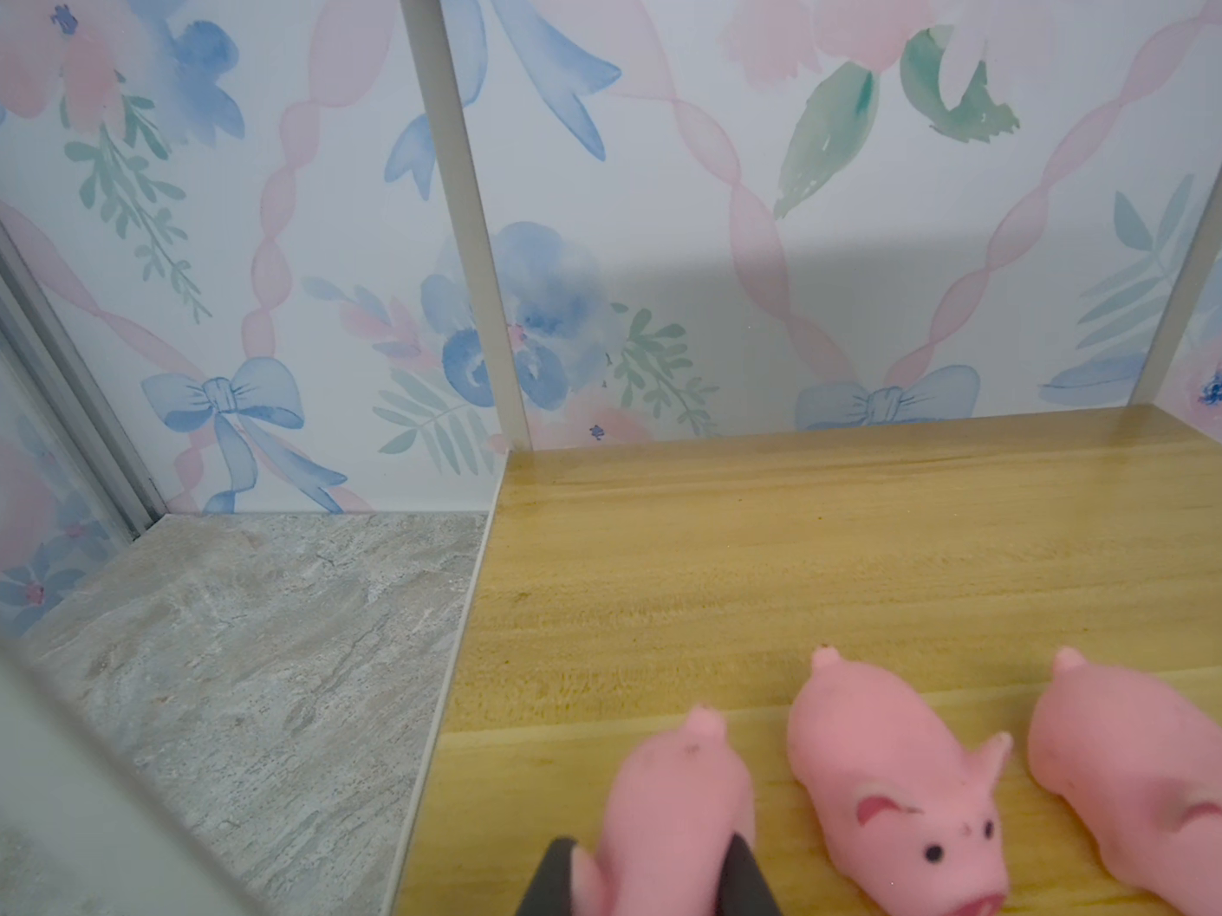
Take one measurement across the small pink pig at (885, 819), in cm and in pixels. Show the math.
Actual span ~ 3.2 cm
Edges: (854, 880), (939, 718)
Span in pixels = sqrt((939 - 854)**2 + (880 - 718)**2) = 183 px
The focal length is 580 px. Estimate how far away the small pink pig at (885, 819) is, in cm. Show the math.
Distance = focal length * actual span / span in pixels = 580 * 3.2 / 183 = 10.1 cm
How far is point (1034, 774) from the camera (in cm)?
12.6
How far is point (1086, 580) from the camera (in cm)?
17.7
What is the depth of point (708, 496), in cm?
22.2
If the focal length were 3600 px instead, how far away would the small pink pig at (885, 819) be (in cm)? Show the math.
Distance = focal length * actual span / span in pixels = 3600 * 3.2 / 183 = 63.0 cm
